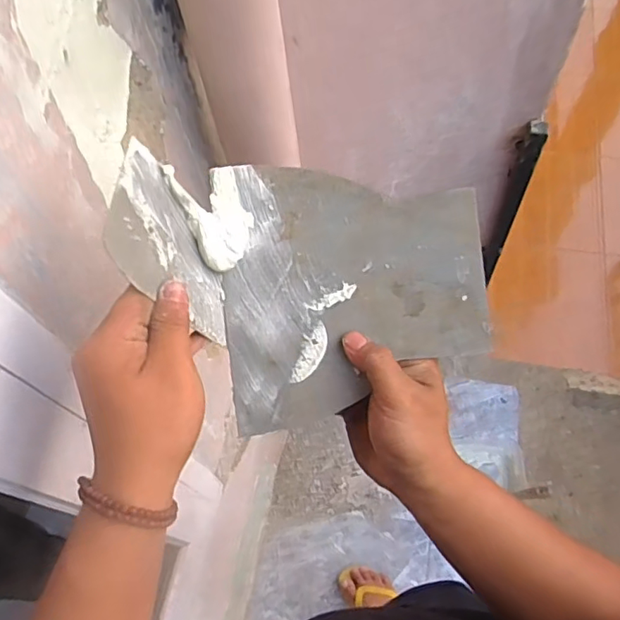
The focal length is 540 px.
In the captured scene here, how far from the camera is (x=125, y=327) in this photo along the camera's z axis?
30.2 cm

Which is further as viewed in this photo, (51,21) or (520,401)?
(520,401)

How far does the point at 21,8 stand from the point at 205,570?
0.797m

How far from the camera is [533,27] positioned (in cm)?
71.3

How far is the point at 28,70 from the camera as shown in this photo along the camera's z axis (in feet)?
1.180

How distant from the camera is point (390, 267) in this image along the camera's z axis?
387 millimetres

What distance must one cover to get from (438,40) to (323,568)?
3.760 feet

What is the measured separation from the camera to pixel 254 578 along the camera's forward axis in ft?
4.154

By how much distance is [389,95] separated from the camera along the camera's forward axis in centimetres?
76.0

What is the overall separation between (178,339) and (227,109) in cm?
31.8

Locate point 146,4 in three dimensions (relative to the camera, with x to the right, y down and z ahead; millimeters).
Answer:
(-148, -276, 489)

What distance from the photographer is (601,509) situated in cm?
131.5

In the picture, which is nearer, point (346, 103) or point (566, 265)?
point (346, 103)

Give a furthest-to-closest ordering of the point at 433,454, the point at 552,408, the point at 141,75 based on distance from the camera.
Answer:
the point at 552,408, the point at 141,75, the point at 433,454

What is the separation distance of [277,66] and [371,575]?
1137 mm

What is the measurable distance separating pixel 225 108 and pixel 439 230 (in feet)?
0.906

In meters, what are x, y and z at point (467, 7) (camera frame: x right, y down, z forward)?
(0.197, -0.379, 0.677)

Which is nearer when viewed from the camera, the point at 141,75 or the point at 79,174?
the point at 79,174

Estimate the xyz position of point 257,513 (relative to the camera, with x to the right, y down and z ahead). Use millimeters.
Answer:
(-123, 479, 1269)

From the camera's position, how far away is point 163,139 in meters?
0.555

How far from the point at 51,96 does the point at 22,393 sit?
215 mm

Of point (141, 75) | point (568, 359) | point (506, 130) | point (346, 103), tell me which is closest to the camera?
point (141, 75)

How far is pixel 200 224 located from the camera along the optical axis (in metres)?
0.361
